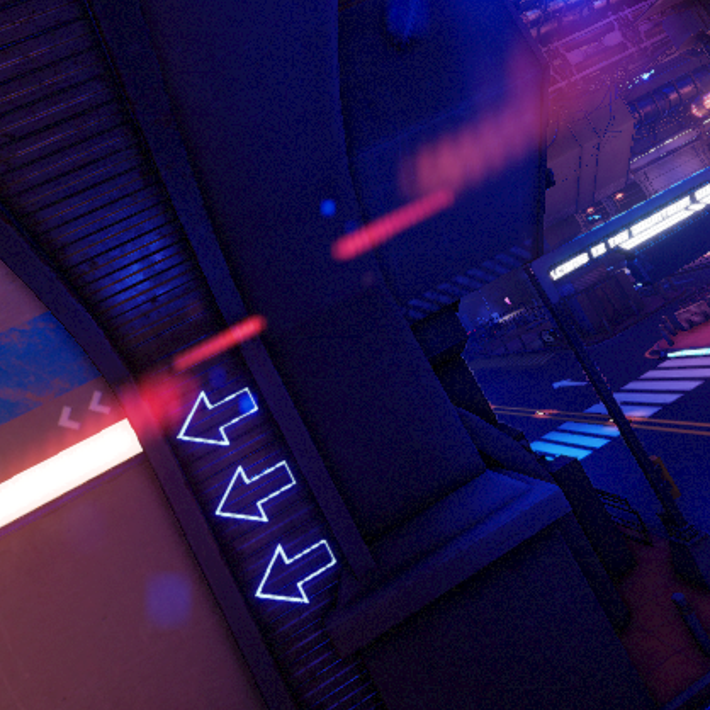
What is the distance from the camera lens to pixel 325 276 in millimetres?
9590

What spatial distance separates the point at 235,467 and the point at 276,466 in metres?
0.69

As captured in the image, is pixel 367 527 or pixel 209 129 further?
pixel 367 527

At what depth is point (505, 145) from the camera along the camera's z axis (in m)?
11.5

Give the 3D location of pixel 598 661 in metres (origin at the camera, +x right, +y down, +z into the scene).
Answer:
(3.90, 4.92, 10.12)

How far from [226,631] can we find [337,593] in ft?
6.79

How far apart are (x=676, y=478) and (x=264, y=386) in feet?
43.8

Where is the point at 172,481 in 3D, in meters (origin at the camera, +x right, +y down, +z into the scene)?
(-3.01, 2.01, 8.85)

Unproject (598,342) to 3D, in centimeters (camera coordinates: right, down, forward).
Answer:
(1461, -108, 3525)

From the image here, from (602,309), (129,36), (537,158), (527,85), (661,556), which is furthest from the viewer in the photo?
(602,309)

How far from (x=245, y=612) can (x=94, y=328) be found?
5.08m

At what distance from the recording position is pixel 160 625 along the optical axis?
9.41 meters

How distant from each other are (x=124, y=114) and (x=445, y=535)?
8.07m

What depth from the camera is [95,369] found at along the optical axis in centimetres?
869

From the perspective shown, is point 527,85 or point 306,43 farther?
point 527,85

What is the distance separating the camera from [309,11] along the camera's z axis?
6.23 metres

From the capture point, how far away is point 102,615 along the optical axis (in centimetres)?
918

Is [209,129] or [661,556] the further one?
[661,556]

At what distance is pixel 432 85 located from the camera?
1022cm

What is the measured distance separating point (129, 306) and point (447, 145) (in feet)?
22.6

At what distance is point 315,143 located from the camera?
26.5 ft

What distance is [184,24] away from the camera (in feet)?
17.9

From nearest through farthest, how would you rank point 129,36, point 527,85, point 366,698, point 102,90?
1. point 129,36
2. point 102,90
3. point 366,698
4. point 527,85
